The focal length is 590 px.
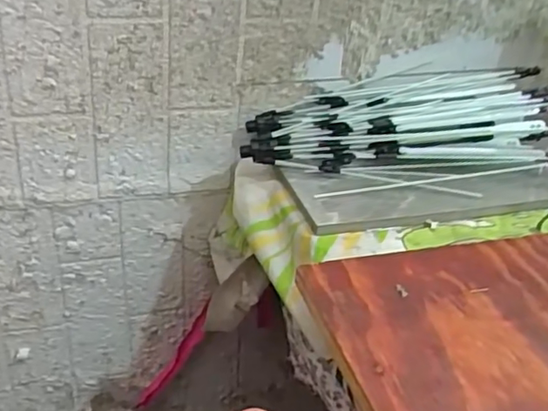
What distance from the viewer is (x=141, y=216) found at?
0.680m

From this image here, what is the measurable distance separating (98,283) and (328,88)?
35.8 cm

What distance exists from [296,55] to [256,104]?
6.7 cm

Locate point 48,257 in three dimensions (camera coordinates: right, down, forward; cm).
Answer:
(-26.1, 6.0, 67.0)

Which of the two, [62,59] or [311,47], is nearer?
[62,59]

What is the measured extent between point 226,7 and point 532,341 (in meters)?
0.396

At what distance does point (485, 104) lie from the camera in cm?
62.8

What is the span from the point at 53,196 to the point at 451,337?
43.5 centimetres

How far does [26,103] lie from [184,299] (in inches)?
12.65

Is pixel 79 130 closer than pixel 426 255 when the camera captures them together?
No

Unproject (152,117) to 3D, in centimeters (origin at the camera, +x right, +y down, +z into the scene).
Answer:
(-12.9, -9.3, 61.8)

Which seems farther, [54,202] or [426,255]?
[54,202]

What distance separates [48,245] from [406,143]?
407 mm

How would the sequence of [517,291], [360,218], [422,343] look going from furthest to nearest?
[360,218] > [517,291] > [422,343]

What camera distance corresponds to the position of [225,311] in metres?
0.647

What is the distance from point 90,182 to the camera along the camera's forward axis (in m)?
0.636

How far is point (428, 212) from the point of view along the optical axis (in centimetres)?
55.1

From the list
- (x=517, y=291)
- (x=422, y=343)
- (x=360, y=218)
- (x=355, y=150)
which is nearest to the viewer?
(x=422, y=343)

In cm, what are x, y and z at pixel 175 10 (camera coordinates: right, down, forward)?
(-9.5, -18.8, 56.5)

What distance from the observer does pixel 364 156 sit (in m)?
0.589

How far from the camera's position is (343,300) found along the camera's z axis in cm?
42.6

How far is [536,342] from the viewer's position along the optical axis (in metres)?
0.400

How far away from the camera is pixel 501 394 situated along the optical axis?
362mm
